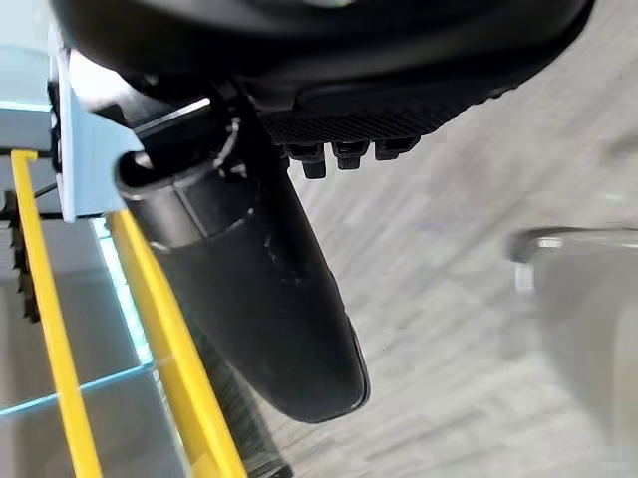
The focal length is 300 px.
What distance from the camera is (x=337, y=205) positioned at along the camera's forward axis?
0.807 meters

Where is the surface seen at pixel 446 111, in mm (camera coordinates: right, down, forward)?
(31, -33, 72)

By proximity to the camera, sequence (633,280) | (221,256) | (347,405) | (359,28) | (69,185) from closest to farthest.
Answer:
(359,28) → (221,256) → (347,405) → (633,280) → (69,185)

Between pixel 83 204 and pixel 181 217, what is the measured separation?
1.228 metres

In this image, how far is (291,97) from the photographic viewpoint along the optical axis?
0.203 ft

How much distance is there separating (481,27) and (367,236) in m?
0.704

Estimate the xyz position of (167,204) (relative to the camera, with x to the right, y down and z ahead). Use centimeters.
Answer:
(-3.1, -0.9, 6.2)

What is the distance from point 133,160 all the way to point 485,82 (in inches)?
2.91

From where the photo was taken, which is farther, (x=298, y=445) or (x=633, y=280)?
(x=298, y=445)

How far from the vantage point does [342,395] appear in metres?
0.096

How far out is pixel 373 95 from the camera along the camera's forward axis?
6.1cm

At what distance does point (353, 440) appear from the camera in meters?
0.851

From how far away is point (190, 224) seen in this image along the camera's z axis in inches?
2.57

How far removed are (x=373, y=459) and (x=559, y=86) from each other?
0.922m

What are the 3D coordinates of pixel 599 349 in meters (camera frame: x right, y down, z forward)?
(0.402, 0.143, 0.427)

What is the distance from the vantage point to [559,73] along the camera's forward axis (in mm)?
455

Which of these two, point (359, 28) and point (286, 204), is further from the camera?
point (286, 204)

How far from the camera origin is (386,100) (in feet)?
0.209

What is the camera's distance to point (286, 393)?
92 mm

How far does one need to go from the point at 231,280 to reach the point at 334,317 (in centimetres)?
3.4

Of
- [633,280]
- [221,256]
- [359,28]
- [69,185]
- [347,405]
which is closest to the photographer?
[359,28]

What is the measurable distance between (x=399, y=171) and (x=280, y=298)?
2.114 feet

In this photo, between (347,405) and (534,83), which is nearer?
(347,405)
